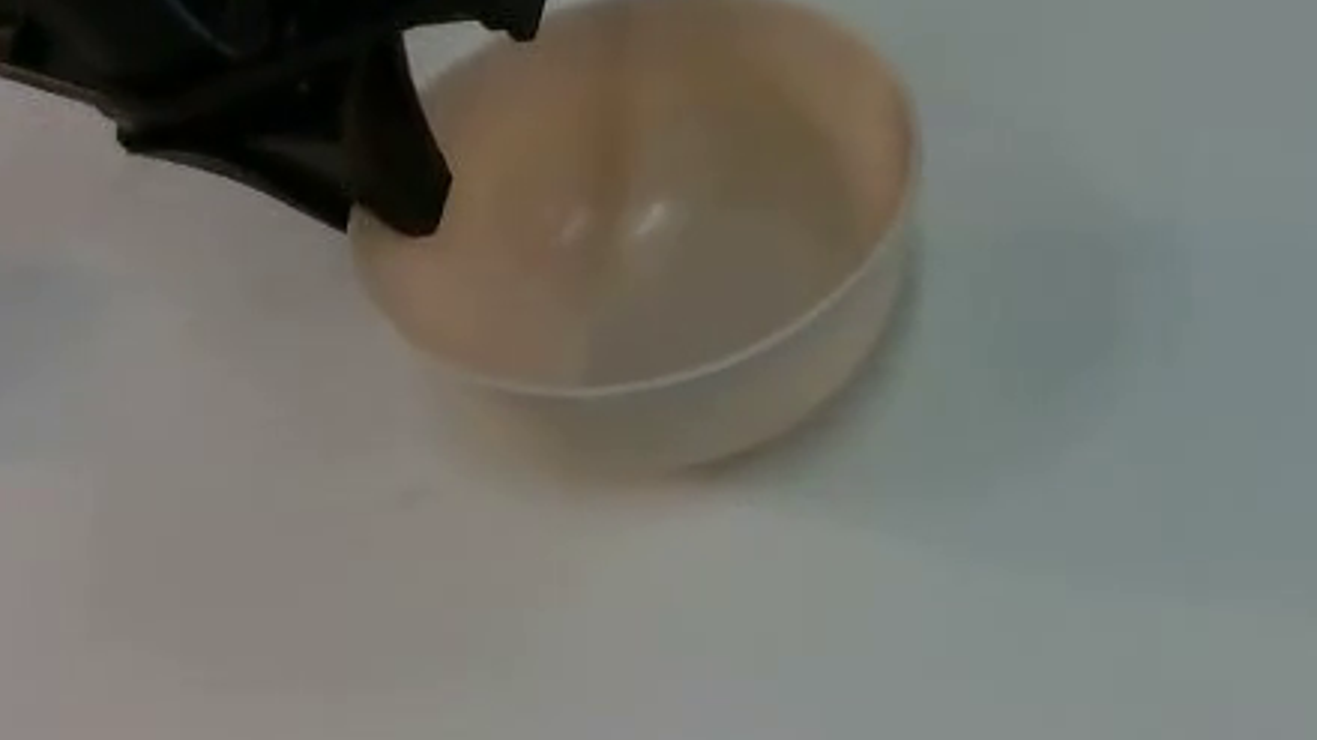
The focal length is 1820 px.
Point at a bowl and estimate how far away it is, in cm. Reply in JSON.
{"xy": [665, 256], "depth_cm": 53.9}
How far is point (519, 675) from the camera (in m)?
0.45
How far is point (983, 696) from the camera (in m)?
0.44
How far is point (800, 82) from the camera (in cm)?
51.9
